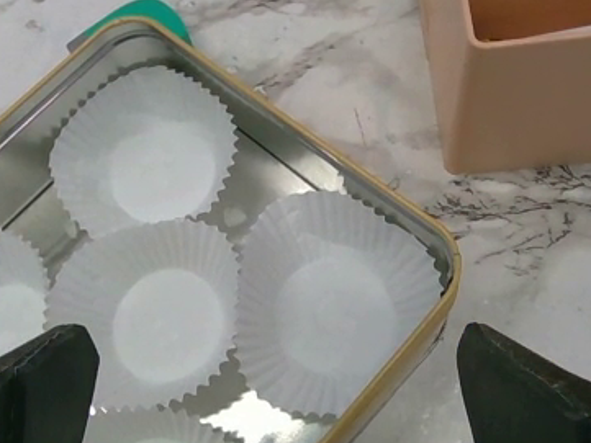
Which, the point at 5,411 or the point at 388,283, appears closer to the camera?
the point at 5,411

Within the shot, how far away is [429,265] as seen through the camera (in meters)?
0.240

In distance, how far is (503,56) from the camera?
0.704ft

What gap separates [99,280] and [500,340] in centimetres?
18.7

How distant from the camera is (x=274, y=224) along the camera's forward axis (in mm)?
262

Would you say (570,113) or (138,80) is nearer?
(570,113)

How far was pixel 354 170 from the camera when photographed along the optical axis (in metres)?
0.235

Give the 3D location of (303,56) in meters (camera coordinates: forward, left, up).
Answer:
(0.324, -0.004, 0.082)

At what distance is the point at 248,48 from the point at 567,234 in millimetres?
178

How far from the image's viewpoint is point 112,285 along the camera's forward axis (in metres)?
0.270

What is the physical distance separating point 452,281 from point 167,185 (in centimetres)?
14.7

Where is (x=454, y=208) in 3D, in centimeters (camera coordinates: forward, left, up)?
(28.1, -6.9, 0.6)

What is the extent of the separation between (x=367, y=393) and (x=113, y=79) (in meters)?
0.184

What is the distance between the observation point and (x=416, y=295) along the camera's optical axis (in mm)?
247

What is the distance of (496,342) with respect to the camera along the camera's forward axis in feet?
0.405

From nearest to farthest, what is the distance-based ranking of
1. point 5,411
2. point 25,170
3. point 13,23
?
point 5,411 → point 25,170 → point 13,23

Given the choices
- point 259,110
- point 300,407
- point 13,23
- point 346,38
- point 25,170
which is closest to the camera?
point 300,407

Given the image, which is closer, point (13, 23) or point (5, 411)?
point (5, 411)

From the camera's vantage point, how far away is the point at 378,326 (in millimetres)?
258

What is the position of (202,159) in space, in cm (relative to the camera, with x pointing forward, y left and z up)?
(30.1, 4.3, 2.9)

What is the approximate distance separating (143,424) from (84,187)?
110 millimetres

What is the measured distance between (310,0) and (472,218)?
145mm

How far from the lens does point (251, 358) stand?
9.39 inches
